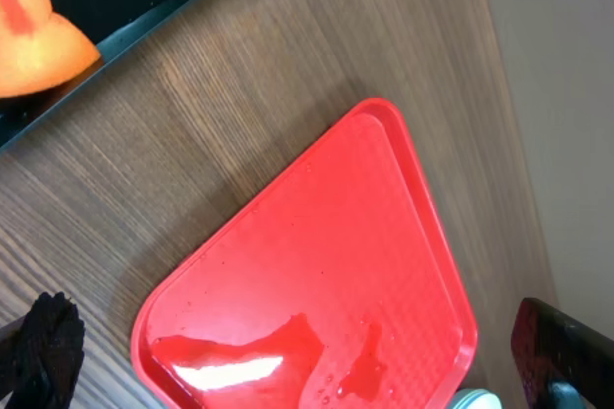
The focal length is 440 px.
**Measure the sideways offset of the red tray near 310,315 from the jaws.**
right 1.2 centimeters

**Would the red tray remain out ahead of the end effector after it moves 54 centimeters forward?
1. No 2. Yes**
1

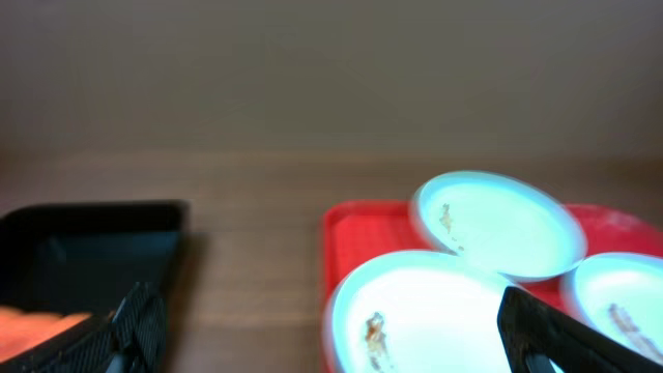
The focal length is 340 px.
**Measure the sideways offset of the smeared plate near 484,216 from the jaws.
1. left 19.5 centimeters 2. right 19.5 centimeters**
2

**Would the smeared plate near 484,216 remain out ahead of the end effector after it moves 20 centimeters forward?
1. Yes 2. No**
1

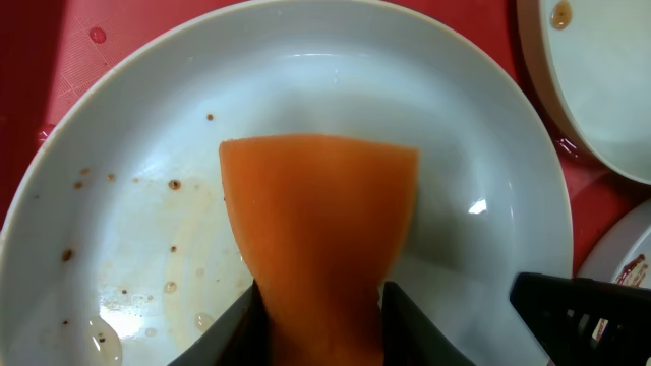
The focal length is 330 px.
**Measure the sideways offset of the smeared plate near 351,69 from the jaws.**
right 0.9 centimeters

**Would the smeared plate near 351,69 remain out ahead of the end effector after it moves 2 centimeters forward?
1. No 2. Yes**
2

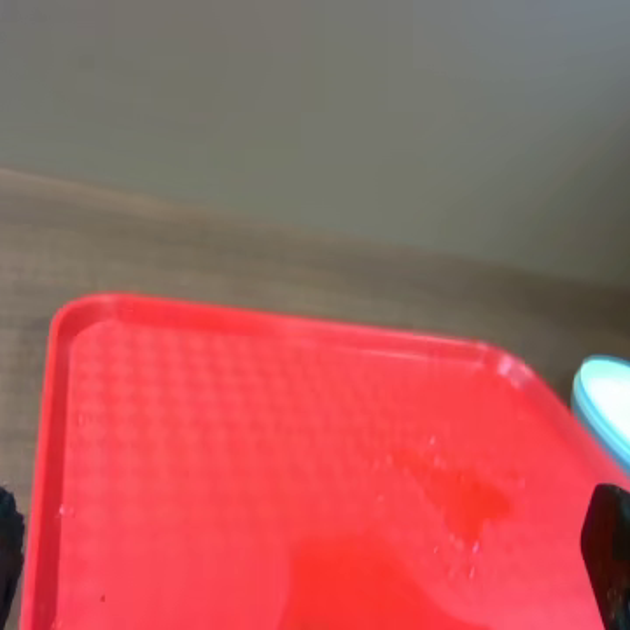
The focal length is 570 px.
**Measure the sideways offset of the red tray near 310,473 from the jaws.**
right 0.5 centimeters

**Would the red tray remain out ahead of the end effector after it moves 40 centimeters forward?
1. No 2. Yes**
1

